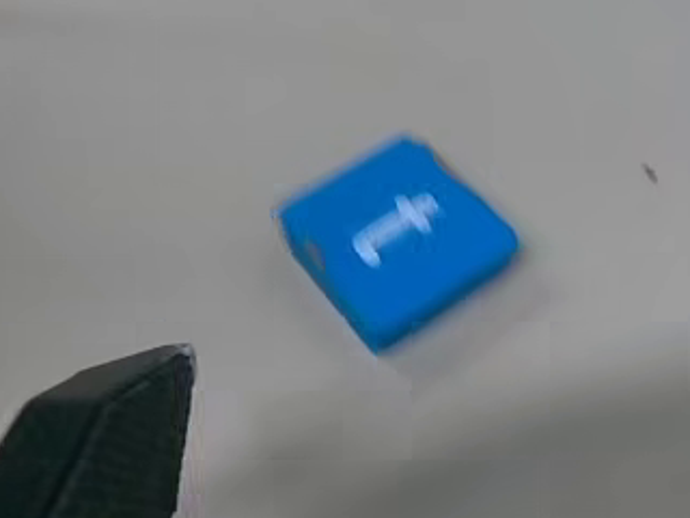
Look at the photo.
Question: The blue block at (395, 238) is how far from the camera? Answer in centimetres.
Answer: 14.0 cm

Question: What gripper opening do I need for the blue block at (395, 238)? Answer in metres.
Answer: 0.030 m

